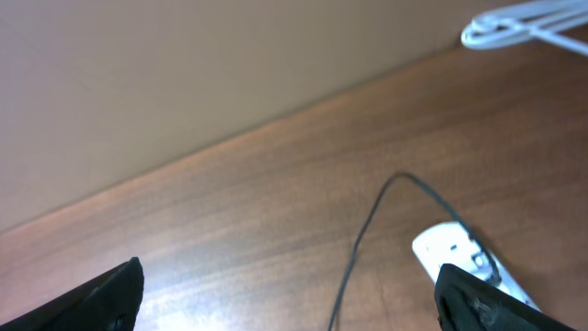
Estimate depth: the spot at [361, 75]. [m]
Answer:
0.500 meters
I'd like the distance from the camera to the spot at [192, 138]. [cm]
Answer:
54.0 centimeters
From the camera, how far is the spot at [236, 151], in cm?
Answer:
52.8 centimeters
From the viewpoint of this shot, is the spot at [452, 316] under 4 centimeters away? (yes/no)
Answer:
no
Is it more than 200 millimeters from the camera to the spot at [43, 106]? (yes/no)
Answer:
yes
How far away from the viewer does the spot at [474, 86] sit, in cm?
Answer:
43.4 centimeters
